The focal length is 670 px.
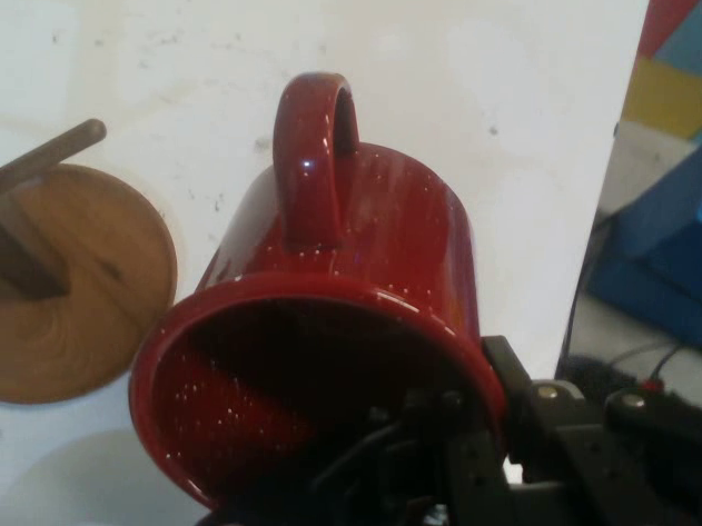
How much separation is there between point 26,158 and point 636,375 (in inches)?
34.75

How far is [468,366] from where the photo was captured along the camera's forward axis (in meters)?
0.14

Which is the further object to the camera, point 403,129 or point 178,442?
point 403,129

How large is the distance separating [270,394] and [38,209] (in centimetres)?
28.9

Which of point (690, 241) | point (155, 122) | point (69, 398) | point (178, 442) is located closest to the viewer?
point (178, 442)

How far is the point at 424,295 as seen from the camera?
140 mm

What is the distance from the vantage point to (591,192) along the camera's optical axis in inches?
19.01

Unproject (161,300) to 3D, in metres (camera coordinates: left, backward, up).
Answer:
(0.119, -0.424, -0.024)

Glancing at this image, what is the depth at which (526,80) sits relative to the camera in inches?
19.95

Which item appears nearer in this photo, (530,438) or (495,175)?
(530,438)

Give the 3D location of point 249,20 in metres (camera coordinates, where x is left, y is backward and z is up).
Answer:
(0.074, -0.495, 0.178)

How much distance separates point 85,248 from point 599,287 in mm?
715

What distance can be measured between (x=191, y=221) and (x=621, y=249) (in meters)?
0.63

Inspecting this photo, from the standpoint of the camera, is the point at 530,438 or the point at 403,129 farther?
the point at 403,129

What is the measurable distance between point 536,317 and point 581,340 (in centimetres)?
56.4

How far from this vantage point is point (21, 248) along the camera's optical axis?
32.3 centimetres

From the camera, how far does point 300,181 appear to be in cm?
13.6

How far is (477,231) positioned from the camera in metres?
0.46

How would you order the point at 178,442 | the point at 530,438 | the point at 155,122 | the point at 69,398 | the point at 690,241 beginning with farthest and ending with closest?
1. the point at 690,241
2. the point at 155,122
3. the point at 69,398
4. the point at 178,442
5. the point at 530,438

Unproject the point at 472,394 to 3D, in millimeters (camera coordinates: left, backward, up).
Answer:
(-26, -143, -28)

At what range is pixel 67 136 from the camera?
278 millimetres

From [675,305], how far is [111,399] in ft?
2.38

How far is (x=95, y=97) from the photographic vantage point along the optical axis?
46.3 cm
